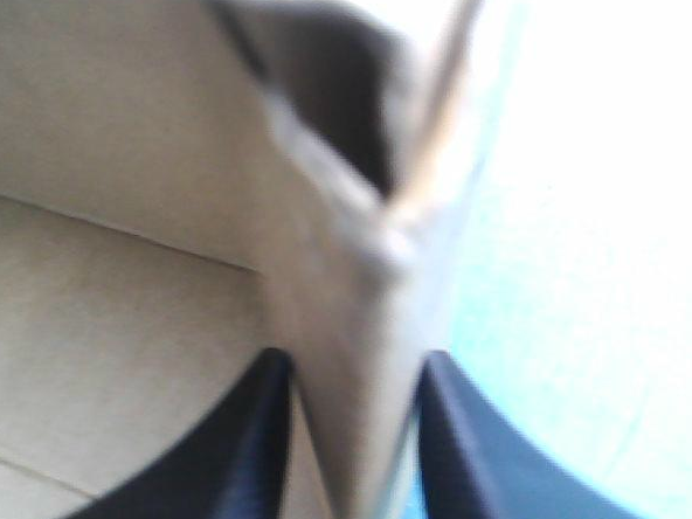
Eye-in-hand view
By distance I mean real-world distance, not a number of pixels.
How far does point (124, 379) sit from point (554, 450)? 16.0 centimetres.
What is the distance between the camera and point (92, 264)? 25.0 centimetres.
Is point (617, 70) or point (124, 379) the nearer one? Point (124, 379).
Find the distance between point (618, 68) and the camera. 29.8 centimetres.
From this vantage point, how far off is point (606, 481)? 20.2 centimetres.
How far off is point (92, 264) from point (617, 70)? 27.3 centimetres.
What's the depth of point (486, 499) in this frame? 7.0 centimetres.
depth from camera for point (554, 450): 20.7 centimetres.
